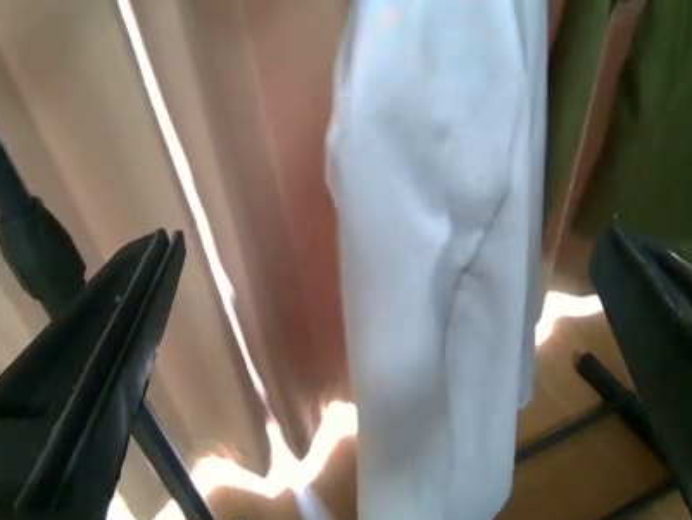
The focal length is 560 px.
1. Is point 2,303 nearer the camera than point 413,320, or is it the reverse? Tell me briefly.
point 413,320
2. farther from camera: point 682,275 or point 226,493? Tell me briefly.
It would be point 226,493.
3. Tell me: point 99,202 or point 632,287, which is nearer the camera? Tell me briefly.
I'd say point 632,287.
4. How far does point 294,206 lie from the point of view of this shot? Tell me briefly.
Approximately 28.5 in.
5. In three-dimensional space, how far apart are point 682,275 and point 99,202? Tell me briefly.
Somewhere around 23.9 in.
